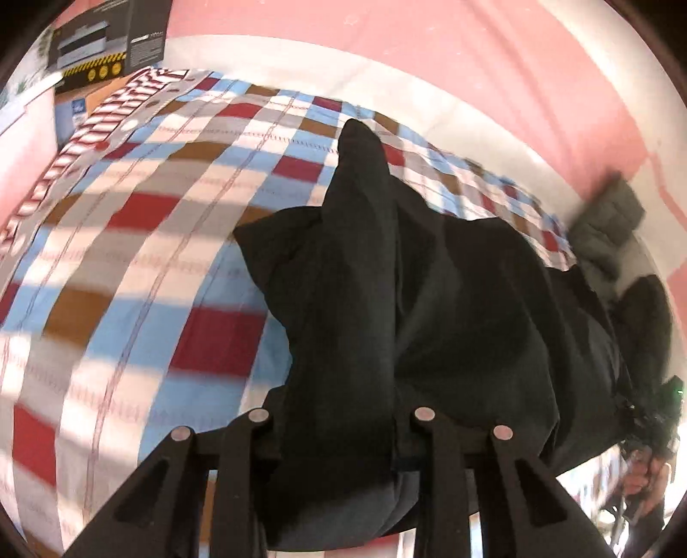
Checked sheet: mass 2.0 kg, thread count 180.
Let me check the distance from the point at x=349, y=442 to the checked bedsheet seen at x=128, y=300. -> about 23 cm
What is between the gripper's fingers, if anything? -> Black fabric
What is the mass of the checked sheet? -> The checked sheet has a mass of 2.0 kg.
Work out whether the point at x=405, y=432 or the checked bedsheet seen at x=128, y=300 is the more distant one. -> the checked bedsheet seen at x=128, y=300
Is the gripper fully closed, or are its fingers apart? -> The gripper's fingers are apart, with a gap between them.
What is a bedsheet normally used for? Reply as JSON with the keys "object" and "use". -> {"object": "bedsheet", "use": "covering a mattress"}
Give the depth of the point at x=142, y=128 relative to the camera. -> about 29 cm
